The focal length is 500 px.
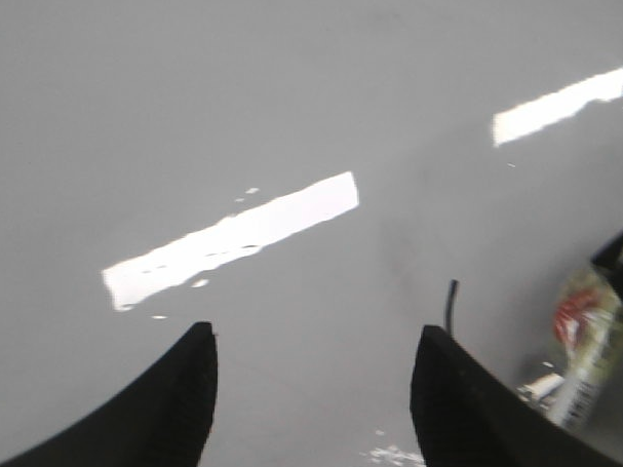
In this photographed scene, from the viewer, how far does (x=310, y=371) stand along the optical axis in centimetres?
23.5

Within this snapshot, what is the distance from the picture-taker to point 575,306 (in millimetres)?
223

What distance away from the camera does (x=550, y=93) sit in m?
0.342

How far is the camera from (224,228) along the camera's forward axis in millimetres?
257

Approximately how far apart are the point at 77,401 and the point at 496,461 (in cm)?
19.1

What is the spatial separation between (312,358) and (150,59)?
192 mm

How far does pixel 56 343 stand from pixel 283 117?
163 mm

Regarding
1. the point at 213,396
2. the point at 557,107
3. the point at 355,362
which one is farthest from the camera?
the point at 557,107

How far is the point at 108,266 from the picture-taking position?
0.238 m

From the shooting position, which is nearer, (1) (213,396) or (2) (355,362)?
(1) (213,396)

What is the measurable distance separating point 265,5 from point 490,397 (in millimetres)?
307

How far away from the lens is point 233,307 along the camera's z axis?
0.241 m

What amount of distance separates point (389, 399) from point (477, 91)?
0.681ft

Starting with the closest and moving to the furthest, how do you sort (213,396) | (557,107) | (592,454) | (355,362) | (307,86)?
(592,454), (213,396), (355,362), (307,86), (557,107)

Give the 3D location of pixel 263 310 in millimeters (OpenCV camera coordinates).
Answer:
(-23, 37, 243)

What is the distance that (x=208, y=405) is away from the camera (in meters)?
0.104

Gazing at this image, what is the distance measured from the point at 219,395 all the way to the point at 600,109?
0.308 m

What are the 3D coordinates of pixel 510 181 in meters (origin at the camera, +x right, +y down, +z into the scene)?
(0.120, -0.031, 0.303)

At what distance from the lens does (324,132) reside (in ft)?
0.962

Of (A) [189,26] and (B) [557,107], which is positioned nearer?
(A) [189,26]

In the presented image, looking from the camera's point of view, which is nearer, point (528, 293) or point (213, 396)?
point (213, 396)

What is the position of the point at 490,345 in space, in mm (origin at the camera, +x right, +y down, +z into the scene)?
(90, 56, 256)

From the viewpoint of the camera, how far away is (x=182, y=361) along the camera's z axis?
92 mm
